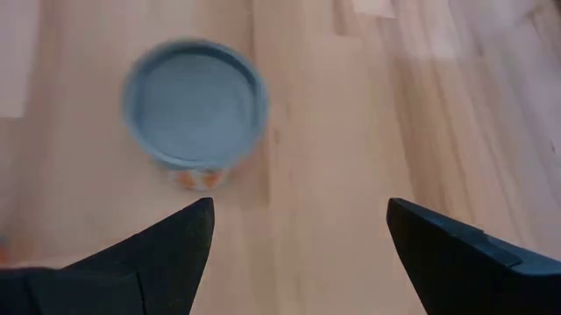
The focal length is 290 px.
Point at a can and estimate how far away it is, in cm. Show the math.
Pixel: (195, 97)
Edge pixels: (144, 55), (245, 155)
Apparent size = √((245 - 144)² + (155 - 55)²) = 142 px
Physical size ≈ 6.5 cm
Depth = focal length × physical size / apparent size = 290 × 6.5 / 142 = 13.3 cm
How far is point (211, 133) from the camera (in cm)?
13.7
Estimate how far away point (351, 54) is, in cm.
23.4
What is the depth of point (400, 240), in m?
0.10
